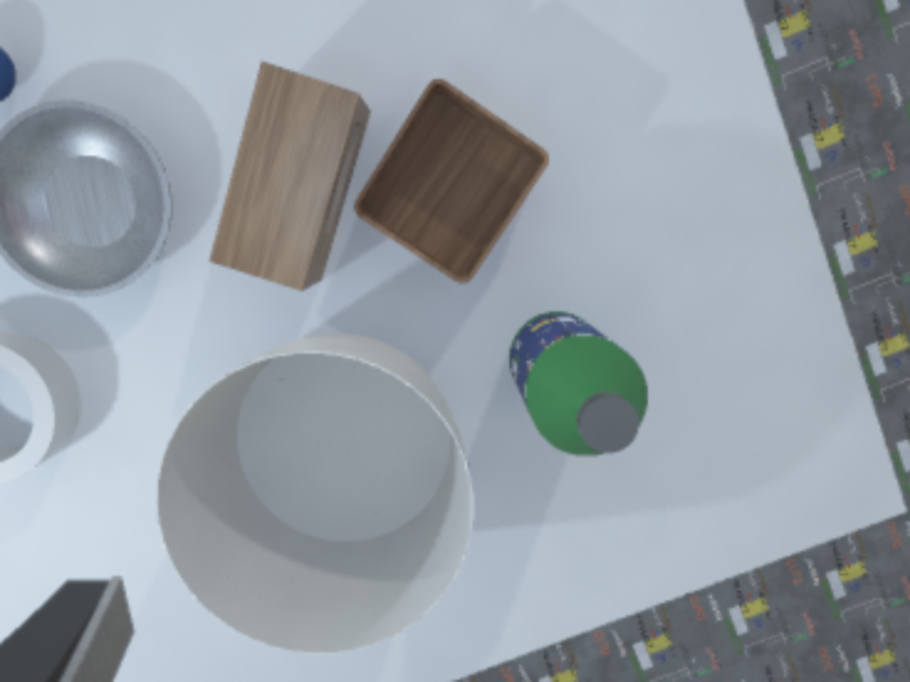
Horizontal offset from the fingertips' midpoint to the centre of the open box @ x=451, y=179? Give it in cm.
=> 7 centimetres.
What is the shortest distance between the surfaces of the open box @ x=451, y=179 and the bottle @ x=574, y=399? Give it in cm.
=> 6 centimetres.
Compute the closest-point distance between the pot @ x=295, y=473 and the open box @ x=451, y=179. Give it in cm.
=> 6 centimetres.
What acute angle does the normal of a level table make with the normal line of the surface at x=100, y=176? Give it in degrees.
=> 0 deg.
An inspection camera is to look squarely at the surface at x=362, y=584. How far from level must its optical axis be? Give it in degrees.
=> 4 deg.
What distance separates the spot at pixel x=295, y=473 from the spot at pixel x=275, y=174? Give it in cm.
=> 24 centimetres.
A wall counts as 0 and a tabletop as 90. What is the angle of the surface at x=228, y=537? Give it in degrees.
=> 4 deg.
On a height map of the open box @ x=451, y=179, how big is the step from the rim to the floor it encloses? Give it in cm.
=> 6 centimetres.
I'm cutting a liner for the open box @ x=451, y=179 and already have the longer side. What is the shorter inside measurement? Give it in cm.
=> 9 centimetres.
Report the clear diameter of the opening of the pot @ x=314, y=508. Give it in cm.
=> 18 centimetres.
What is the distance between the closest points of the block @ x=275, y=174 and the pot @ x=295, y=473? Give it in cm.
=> 3 centimetres.
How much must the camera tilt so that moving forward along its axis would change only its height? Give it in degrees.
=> 8 deg.
